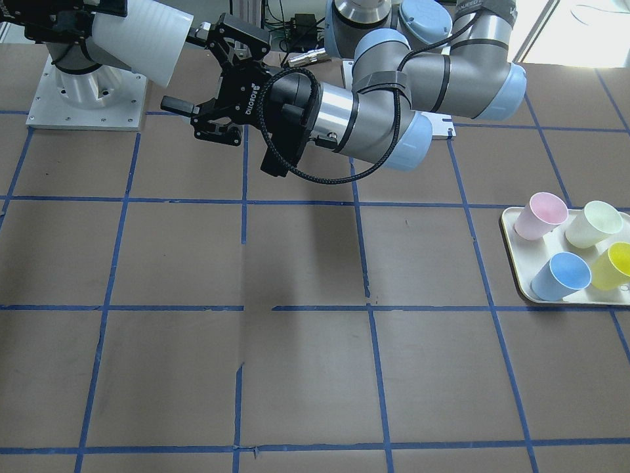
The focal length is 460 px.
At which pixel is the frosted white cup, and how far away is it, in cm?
(148, 41), 44.8 cm
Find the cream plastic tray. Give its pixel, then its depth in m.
(550, 269), 0.843 m
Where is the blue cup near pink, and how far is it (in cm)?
(565, 272), 87.6 cm
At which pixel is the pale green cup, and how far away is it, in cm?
(598, 220), 93.3 cm
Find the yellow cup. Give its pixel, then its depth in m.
(622, 262), 0.885 m
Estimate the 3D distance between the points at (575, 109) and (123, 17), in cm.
115.4
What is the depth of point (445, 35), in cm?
94.2
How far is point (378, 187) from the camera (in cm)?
100.2
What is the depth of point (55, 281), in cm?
86.4
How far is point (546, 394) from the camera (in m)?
0.802
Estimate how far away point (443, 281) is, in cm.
89.9
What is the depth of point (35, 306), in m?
0.833
